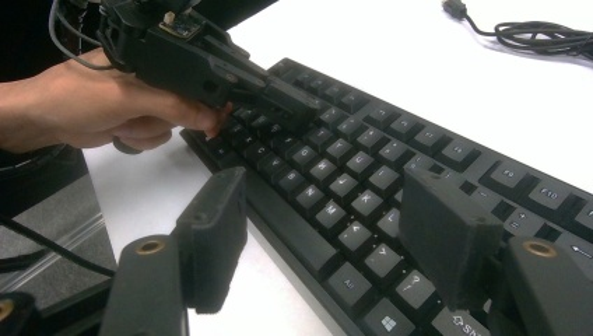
**Distance from camera to point <203, 209>: does it exceed 5 cm?
1: No 2: Yes**
2

**Which one is more distant from the lens: point <325, 238> or point <374, 67>?
1: point <325, 238> 2: point <374, 67>**
2

**Does the camera see point <495, 266> at a greater distance than point <186, 196>?
1: Yes 2: No**
2

**does the camera sit more than 41 cm from point <63, 81>
1: Yes 2: No**
2

**Tell me the distance from the camera to point <256, 280>.
1: 37.5 cm 2: 18.0 cm**
2

**Give an estimate of the distance between point <186, 196> and point <256, 280>.
1: 4.9 cm 2: 9.7 cm 3: 6.9 cm**
2

